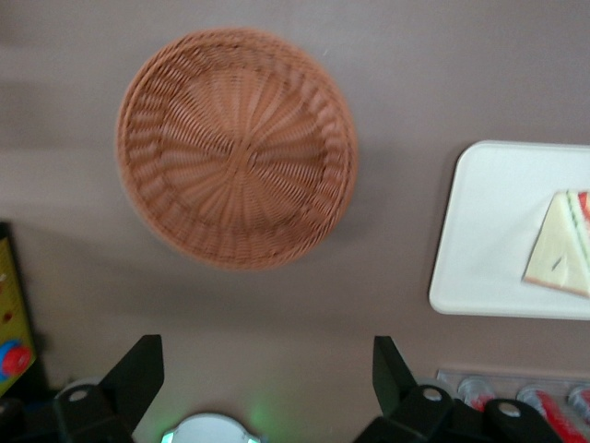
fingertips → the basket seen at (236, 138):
0.35 m.
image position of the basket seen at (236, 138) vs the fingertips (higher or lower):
Higher.
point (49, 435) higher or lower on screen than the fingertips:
Lower.
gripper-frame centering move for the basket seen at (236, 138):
Left 0.07 m, up 0.11 m.
